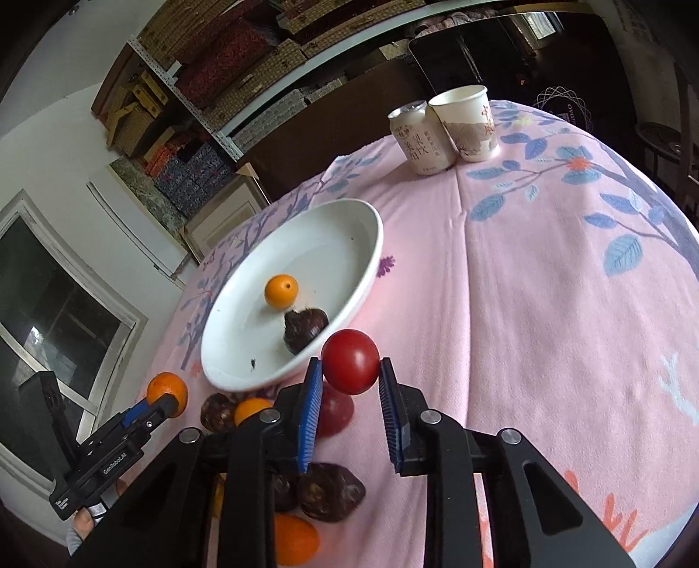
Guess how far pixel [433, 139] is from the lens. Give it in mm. 267
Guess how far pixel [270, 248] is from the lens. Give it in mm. 373
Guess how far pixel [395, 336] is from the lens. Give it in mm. 193
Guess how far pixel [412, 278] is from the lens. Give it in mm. 218
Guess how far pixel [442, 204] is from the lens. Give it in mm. 255
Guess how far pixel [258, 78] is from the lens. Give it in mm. 773
